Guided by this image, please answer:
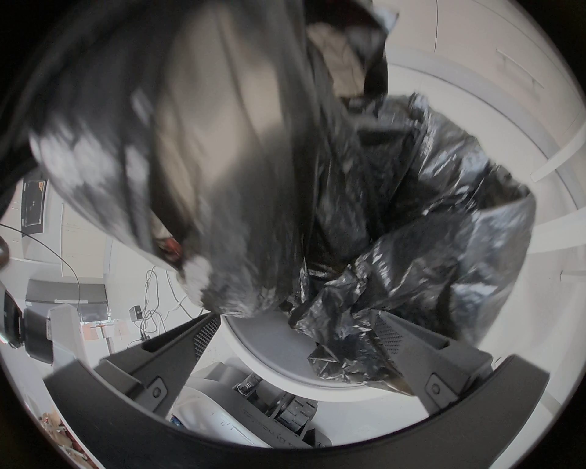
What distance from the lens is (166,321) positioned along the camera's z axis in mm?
545

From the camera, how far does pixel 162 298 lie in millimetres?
575

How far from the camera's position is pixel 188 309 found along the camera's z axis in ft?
1.61

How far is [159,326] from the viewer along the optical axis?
1.862ft

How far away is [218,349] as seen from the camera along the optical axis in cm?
40.6
